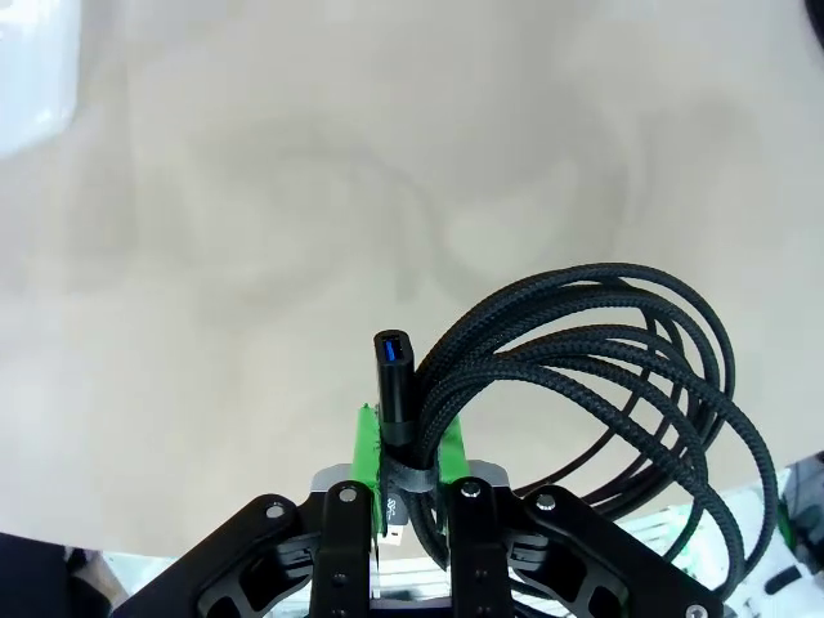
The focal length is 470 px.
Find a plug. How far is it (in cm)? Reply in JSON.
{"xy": [395, 374], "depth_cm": 13.0}
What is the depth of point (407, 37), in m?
0.223
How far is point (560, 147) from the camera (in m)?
0.247
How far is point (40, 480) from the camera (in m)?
0.317
